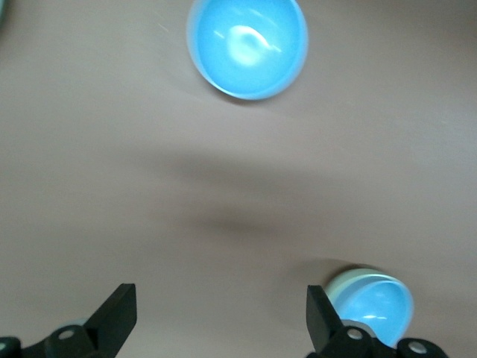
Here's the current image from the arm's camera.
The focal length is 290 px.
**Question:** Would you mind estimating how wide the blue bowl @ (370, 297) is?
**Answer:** Approx. 0.137 m

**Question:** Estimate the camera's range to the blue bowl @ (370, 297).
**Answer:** Approx. 0.460 m

